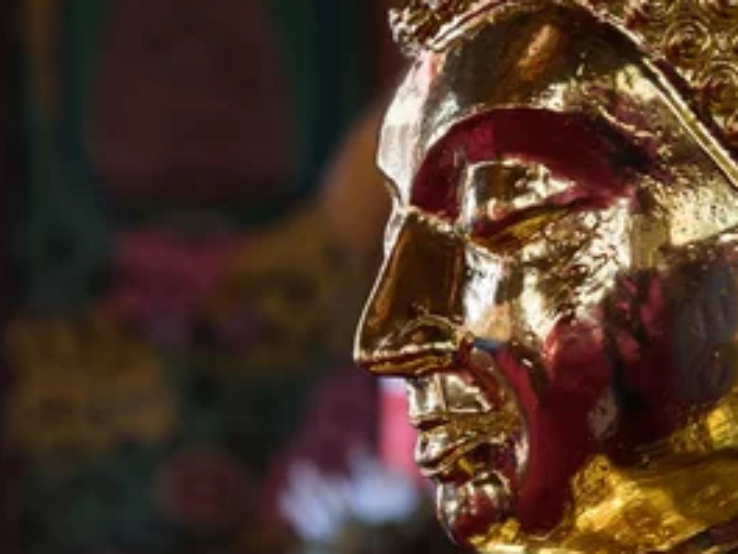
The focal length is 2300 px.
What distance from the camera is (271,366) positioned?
378cm

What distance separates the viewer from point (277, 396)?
3781 mm

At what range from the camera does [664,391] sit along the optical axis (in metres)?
0.46

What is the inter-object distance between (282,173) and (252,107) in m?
0.12

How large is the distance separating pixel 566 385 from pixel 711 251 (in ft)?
0.13

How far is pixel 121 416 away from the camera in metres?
3.74

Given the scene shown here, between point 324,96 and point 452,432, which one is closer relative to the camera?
point 452,432

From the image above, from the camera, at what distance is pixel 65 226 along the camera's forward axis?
12.3 ft

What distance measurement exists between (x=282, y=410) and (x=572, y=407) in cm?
333

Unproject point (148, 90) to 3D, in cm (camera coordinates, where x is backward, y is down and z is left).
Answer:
(-378, -30, 36)

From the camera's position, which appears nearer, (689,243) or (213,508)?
(689,243)

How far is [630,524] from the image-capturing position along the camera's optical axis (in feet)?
1.56

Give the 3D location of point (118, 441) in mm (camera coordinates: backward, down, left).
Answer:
(-3743, 266, 404)

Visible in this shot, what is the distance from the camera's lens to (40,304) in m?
3.72

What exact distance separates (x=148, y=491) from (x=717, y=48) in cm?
334

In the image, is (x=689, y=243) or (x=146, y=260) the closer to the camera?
(x=689, y=243)

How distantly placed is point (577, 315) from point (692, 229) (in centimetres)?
3

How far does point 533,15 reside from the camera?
47 cm

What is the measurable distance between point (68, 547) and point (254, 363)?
16.5 inches

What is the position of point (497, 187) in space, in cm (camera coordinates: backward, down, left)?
(-47, -2, -3)

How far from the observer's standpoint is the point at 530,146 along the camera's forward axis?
1.53 ft
